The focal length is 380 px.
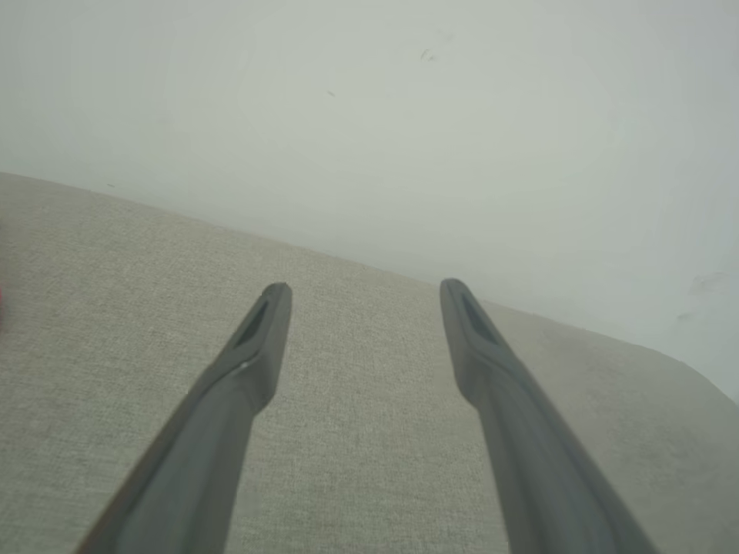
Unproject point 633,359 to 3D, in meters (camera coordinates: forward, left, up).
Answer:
(0.513, -0.368, -0.116)

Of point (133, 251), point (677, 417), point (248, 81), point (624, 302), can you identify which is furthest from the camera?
point (624, 302)

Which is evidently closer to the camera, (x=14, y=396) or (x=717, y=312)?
(x=14, y=396)

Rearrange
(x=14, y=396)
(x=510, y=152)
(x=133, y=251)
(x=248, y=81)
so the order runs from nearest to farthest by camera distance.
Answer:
(x=14, y=396) → (x=133, y=251) → (x=248, y=81) → (x=510, y=152)

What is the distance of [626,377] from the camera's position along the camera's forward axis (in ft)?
1.503

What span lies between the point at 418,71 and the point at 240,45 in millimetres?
234

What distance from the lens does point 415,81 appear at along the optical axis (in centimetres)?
51.2

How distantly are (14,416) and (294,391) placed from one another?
0.492 feet

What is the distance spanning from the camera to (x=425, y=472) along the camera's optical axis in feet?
0.818

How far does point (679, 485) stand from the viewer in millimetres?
323

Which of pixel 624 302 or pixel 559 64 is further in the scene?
pixel 624 302

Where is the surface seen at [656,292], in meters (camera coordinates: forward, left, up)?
(0.742, -0.582, -0.031)

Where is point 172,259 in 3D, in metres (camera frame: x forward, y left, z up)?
(0.345, 0.177, 0.016)

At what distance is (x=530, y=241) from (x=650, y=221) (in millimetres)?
227

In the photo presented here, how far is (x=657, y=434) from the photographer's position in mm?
376

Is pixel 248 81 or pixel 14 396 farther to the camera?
pixel 248 81

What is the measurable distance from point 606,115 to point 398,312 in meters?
0.466

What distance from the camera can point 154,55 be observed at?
0.476 meters

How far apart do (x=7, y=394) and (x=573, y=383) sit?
0.461m

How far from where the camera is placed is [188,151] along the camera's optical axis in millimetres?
540

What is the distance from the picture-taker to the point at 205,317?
0.970 feet

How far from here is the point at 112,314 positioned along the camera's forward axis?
269 millimetres

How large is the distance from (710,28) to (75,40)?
2.858ft
